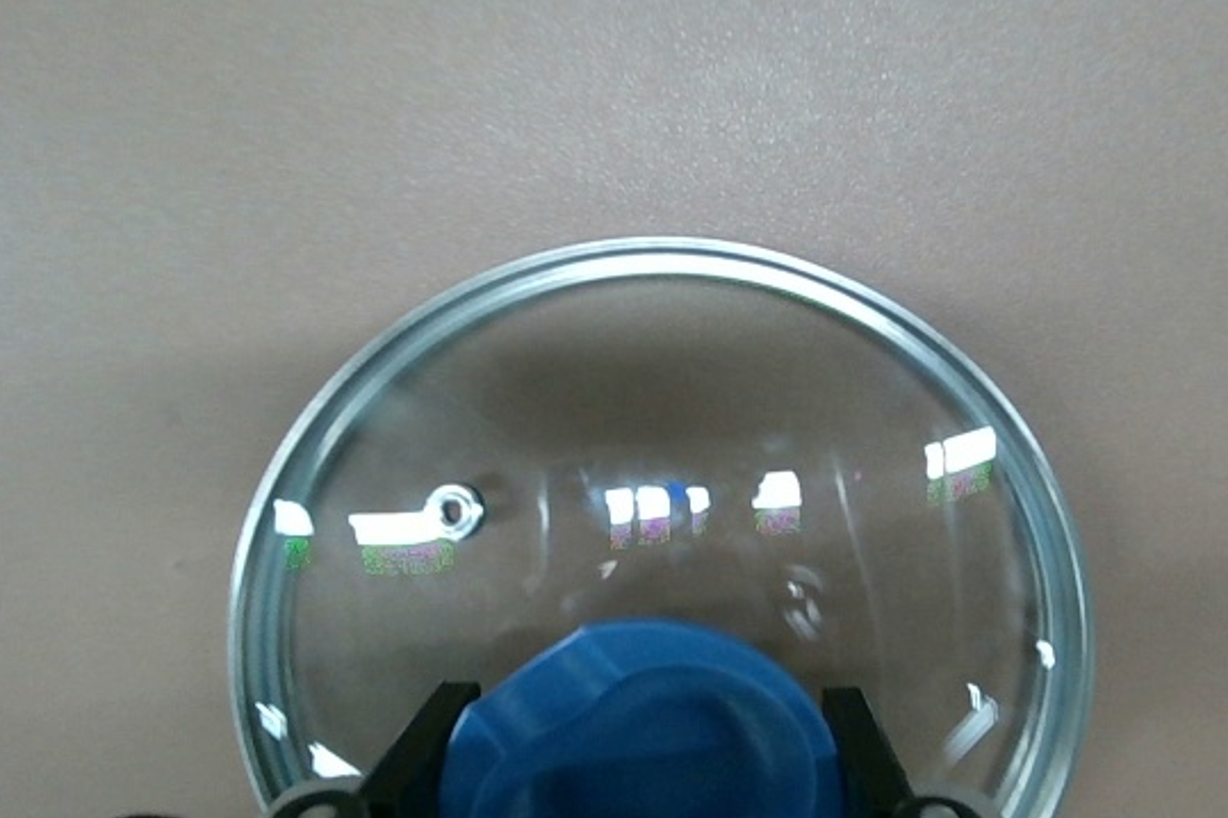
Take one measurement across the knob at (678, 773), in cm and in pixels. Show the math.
Actual size ≈ 6.1 cm
Endpoints: (443, 773), (839, 773)
Apparent size = 839 − 443 = 396 px
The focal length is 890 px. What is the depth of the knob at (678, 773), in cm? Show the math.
Depth = focal length × actual size ÷ apparent size = 890 × 6.1 ÷ 396 = 13.7 cm
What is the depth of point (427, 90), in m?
0.168
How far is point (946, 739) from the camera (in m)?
0.184
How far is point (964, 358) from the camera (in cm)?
17.5
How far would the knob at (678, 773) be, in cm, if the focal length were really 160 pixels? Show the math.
Depth = focal length × actual size ÷ apparent size = 160 × 6.1 ÷ 396 = 2.5 cm
